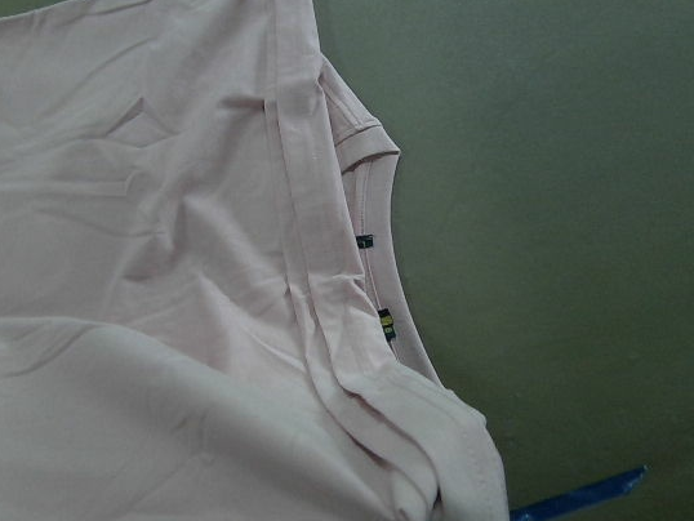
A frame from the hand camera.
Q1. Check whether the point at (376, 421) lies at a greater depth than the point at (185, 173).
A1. no

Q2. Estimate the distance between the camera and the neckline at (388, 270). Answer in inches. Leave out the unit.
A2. 13.7

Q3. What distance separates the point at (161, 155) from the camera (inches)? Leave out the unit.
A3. 14.8

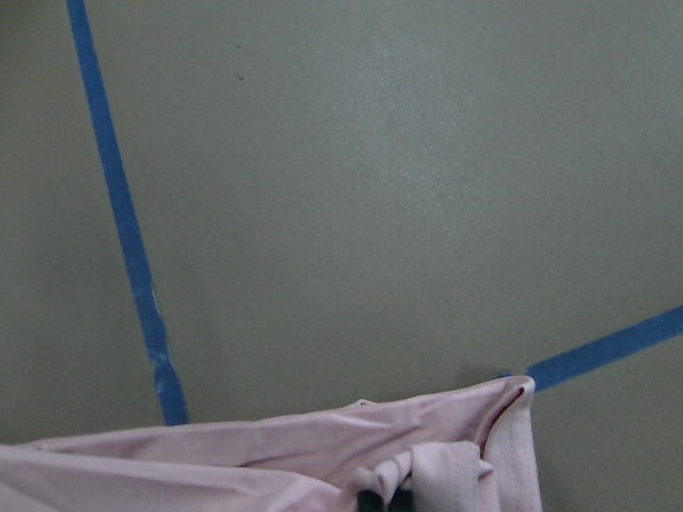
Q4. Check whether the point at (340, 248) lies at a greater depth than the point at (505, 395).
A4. yes

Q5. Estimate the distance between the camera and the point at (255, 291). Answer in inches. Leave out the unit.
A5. 8.5

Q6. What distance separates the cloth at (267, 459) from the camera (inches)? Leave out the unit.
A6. 7.6

